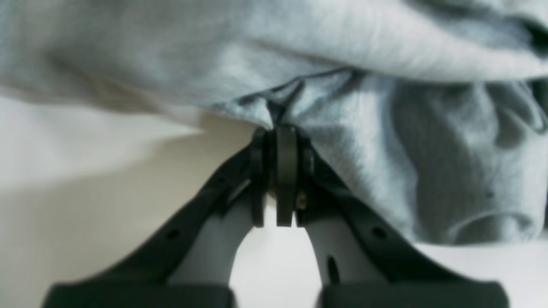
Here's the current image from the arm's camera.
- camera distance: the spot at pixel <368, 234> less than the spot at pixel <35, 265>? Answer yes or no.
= yes
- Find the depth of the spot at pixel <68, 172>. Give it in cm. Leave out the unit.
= 12.8
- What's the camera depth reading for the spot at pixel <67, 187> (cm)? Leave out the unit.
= 12.9
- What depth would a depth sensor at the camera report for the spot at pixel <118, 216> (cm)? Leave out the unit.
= 13.1
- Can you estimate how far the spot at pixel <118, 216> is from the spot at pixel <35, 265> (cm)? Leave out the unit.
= 5.9
